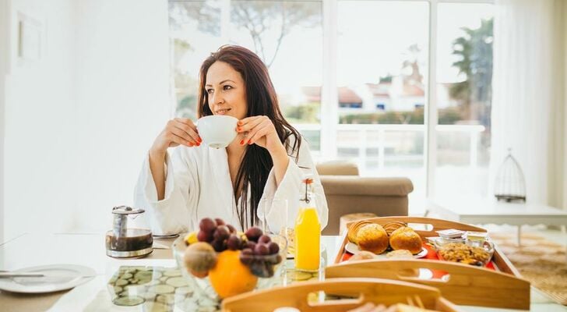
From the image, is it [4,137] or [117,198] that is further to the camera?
[117,198]

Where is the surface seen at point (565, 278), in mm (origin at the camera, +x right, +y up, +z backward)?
(1778, -768, -2936)

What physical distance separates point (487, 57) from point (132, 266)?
470cm

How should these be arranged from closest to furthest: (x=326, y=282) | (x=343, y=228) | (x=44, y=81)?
(x=326, y=282), (x=343, y=228), (x=44, y=81)

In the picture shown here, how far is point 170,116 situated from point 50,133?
118cm

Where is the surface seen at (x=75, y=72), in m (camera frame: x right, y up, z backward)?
(-1.94, 0.78, -4.36)

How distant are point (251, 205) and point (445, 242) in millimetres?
638

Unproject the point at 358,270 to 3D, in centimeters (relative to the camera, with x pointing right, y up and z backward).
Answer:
(14, -21, -86)

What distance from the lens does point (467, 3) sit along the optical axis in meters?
4.80

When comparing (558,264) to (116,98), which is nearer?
(558,264)

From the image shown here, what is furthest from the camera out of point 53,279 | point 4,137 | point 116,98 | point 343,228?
point 116,98

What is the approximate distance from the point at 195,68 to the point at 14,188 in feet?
6.66

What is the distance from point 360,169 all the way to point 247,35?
1.87m

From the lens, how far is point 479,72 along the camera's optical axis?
15.9 feet

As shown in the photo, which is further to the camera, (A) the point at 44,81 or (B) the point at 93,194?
(B) the point at 93,194

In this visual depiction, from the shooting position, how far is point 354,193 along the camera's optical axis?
289 cm

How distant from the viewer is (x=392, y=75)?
15.8 ft

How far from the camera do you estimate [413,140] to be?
4965mm

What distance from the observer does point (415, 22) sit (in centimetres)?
479

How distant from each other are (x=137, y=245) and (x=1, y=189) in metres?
2.45

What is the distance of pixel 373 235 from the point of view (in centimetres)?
108

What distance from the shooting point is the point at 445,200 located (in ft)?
12.2

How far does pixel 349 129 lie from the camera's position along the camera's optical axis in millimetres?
4930
